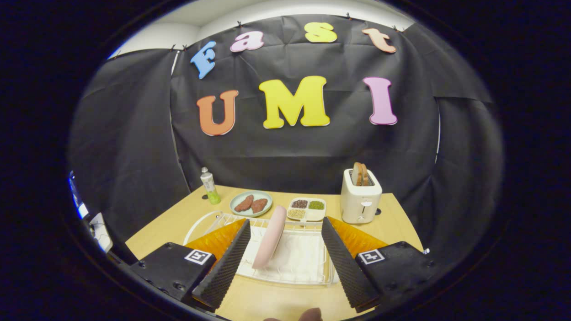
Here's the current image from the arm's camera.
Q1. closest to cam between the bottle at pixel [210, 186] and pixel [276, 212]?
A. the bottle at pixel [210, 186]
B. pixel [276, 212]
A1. B. pixel [276, 212]

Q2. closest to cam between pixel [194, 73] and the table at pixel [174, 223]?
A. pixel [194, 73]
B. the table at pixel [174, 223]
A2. B. the table at pixel [174, 223]

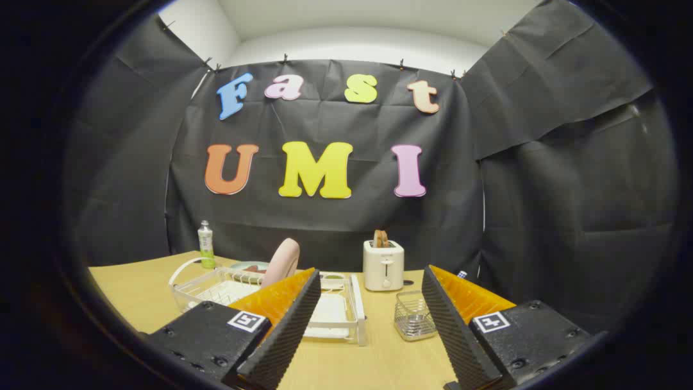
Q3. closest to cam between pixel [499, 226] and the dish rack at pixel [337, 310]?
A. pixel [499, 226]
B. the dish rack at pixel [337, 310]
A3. B. the dish rack at pixel [337, 310]

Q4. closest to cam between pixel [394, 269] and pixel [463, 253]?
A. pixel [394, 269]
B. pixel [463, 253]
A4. A. pixel [394, 269]

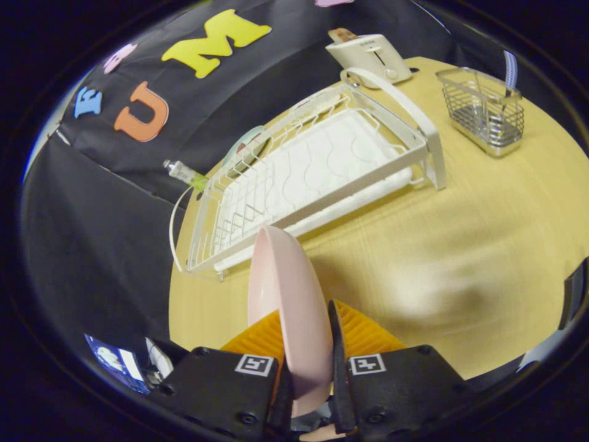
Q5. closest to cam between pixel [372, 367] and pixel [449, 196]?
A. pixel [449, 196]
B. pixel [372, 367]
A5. B. pixel [372, 367]

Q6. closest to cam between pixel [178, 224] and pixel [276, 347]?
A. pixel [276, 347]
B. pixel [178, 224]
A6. A. pixel [276, 347]

